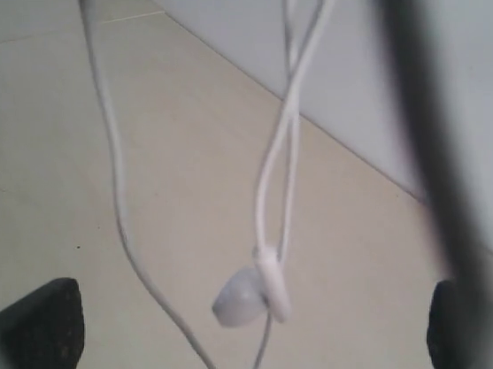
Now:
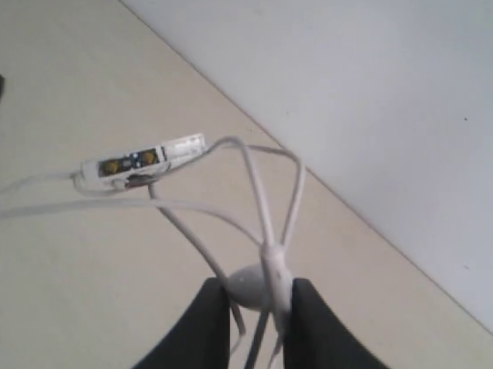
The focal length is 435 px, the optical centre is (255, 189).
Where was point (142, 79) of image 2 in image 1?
[275, 146]
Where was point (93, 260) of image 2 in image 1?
[226, 336]
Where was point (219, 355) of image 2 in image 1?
on the gripper
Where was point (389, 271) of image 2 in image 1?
out of view
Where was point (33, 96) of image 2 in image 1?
[173, 167]
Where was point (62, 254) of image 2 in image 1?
[195, 327]
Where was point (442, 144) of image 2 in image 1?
out of view
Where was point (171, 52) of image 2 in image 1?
[303, 120]
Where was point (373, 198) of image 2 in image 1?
out of view
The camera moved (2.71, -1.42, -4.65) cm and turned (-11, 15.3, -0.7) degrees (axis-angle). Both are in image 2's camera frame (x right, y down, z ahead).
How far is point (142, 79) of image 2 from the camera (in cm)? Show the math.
In image 1: (275, 146)
Lens distortion: small
Corrected for the turn = (275, 146) rotated by (11, -15.3, 0.7) degrees = (156, 56)
Shift in y = 56 - 79 = -23 px
Pixels from centre = 56 - 189 = -133 px
Depth = (focal length · move down - pixels from centre · move ahead) / shift = (435 · (-1.42) - (-133) · (-4.65)) / (-23) = (-617.7 - 618.45) / (-23) = -1236.15 / (-23) = 53.7 cm
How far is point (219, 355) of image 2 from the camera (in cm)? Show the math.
In image 1: it moves with the camera, so can't triangulate
Depth by eye ≈ 7.9 cm
